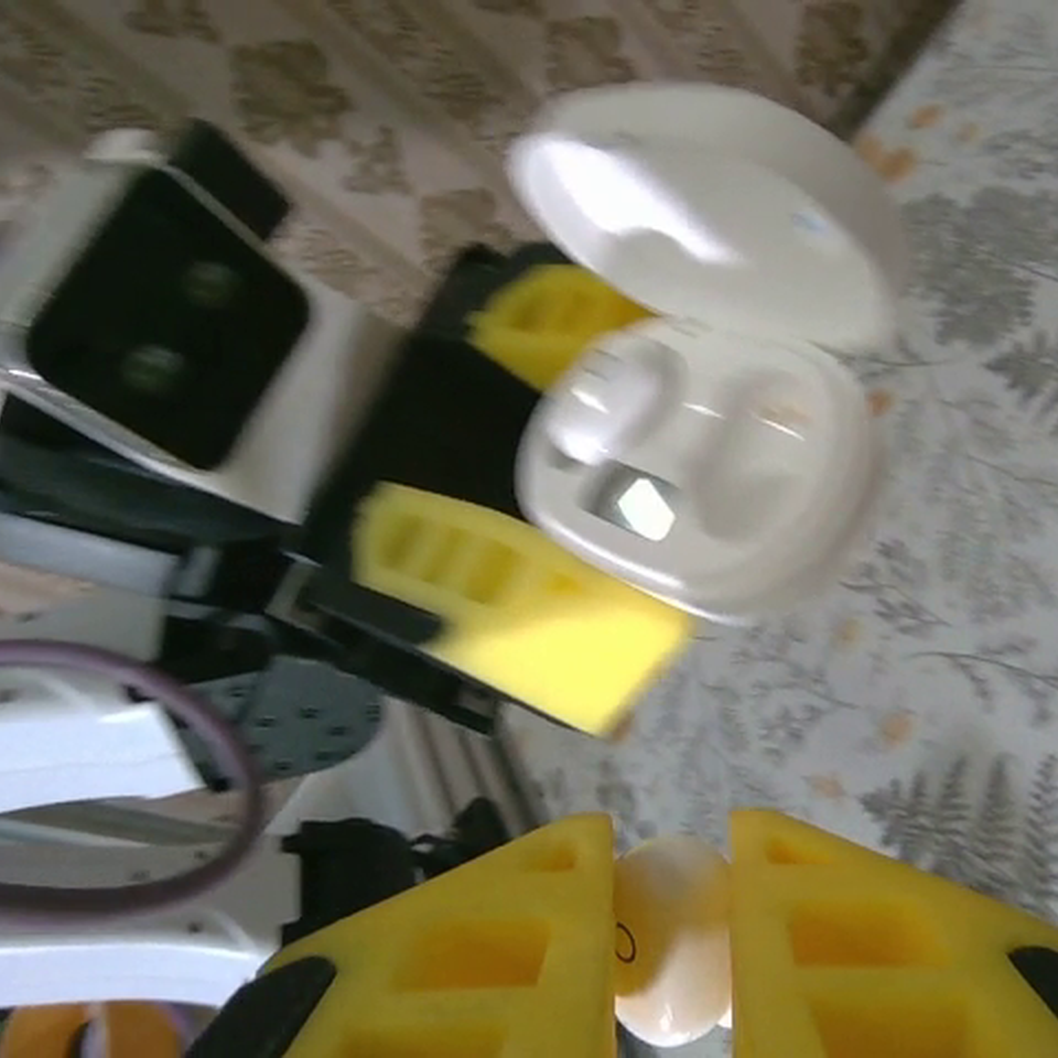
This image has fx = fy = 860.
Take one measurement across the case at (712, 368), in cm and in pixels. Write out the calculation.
Physical size ≈ 6.2 cm
Endpoints: (705, 87), (719, 620)
Size in the image = √((719 - 705)² + (620 - 87)²) = 533 px
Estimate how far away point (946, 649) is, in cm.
39.9
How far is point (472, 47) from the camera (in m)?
0.550
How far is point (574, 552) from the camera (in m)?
0.125
